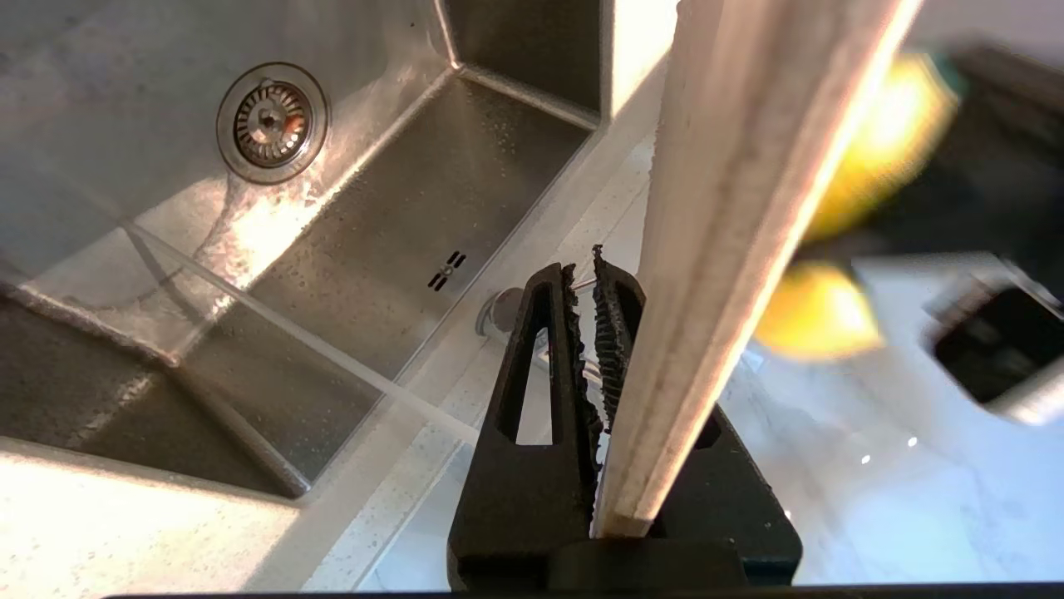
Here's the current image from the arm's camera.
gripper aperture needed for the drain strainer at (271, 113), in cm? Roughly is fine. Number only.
11
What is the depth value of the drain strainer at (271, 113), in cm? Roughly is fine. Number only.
49
